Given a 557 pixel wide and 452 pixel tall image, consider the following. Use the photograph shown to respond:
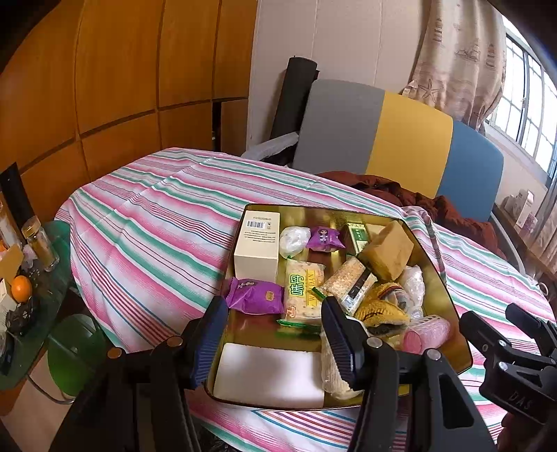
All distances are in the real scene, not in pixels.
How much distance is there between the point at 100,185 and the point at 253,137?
1.192m

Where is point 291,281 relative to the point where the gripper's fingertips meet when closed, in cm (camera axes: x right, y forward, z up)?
(2.1, 11.5, -1.0)

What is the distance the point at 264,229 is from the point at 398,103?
3.238ft

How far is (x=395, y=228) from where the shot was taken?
0.261 meters

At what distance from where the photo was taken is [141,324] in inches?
8.01

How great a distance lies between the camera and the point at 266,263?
237mm

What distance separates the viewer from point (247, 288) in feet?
0.731

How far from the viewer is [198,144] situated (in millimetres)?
1025

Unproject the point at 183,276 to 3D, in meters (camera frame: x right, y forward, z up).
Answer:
(-0.121, 0.267, -0.045)

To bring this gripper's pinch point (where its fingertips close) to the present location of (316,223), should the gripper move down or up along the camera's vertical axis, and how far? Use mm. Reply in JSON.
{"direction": "up", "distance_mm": 66}

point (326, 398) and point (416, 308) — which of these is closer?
point (326, 398)

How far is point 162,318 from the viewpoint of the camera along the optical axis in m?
0.214

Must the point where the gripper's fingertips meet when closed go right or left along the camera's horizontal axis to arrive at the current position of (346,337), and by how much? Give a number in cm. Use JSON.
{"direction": "right", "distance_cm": 3.0}

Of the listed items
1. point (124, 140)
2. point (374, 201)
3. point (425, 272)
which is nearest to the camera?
point (425, 272)

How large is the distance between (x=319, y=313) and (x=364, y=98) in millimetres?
1032

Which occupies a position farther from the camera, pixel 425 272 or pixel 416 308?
pixel 425 272

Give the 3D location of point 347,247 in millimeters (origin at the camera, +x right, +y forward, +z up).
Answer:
(112, 312, -7)

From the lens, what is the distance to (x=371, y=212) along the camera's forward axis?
1.414ft

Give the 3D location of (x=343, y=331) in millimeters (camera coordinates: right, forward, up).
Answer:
(29, 80, -37)

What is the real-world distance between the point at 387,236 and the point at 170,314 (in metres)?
0.289

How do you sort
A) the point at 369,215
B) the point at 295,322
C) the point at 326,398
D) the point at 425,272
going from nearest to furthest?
the point at 326,398, the point at 295,322, the point at 425,272, the point at 369,215

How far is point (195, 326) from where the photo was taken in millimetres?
85

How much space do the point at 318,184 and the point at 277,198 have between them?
130mm

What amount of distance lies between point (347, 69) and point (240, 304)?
1.331 m

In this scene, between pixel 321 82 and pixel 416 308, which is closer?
pixel 416 308

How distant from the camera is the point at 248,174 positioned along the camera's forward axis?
52.5 cm

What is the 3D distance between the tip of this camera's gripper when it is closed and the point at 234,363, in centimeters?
9.0
